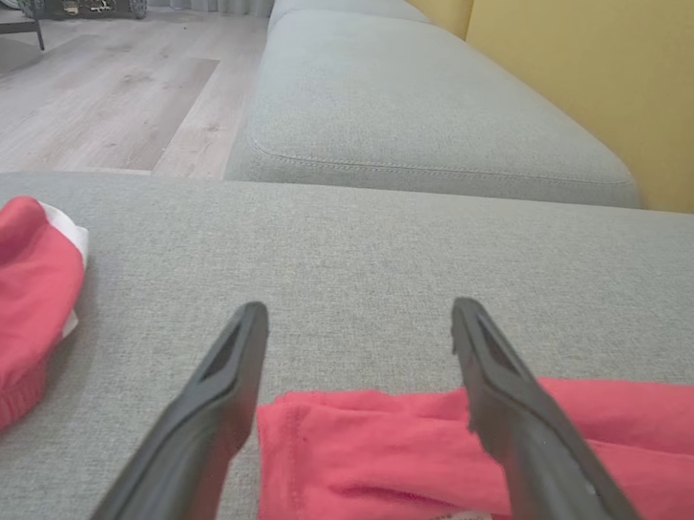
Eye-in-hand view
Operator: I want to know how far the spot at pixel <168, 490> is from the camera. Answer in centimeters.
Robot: ~6.4 cm
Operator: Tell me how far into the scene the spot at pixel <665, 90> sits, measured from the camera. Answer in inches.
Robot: ~25.6 in
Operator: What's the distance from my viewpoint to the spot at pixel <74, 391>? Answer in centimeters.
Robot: ~20.7 cm
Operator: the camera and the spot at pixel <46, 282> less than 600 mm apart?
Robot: Yes
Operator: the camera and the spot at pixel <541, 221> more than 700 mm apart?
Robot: No
